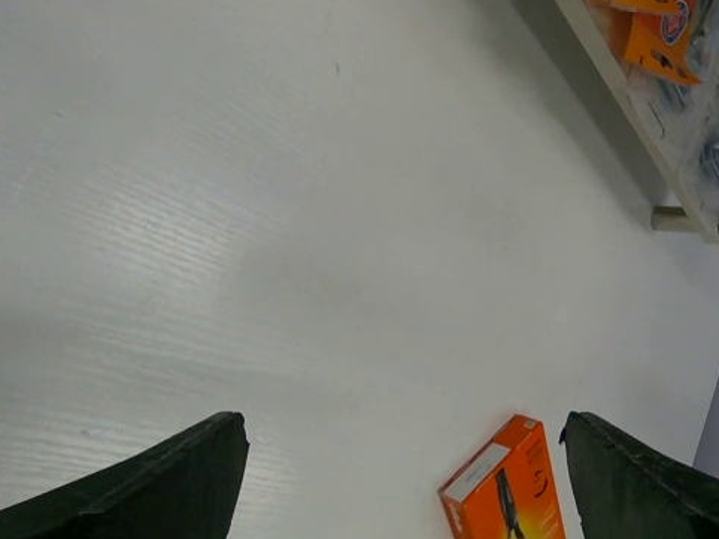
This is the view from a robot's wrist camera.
With 14 cm more along my pointing direction, would I still be short of the orange box located at (501, 505)?
Answer: No
How far do the fingertips need to slide left or right to match up with the orange box located at (501, 505)? [centimeters] Just the number. Count right as positive.
Answer: +6.1
